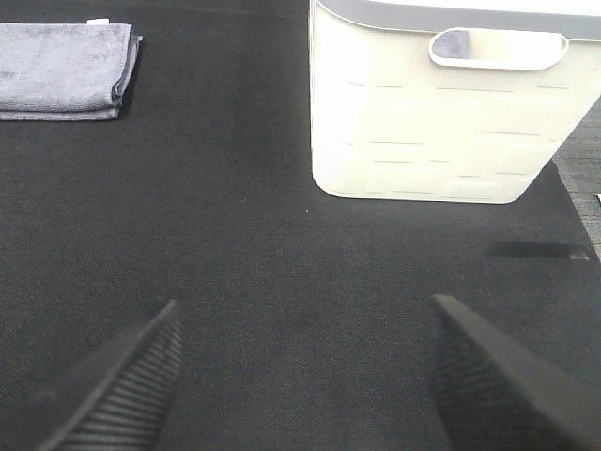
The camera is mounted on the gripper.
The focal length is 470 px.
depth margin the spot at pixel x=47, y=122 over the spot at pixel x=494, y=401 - 42.1 centimetres
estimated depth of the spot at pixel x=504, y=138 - 39.0 centimetres
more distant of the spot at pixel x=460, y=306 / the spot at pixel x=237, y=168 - the spot at pixel x=237, y=168
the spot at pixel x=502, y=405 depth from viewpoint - 8.2 centimetres
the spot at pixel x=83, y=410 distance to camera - 7.1 centimetres
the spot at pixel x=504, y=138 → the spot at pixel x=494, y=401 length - 34.5 centimetres
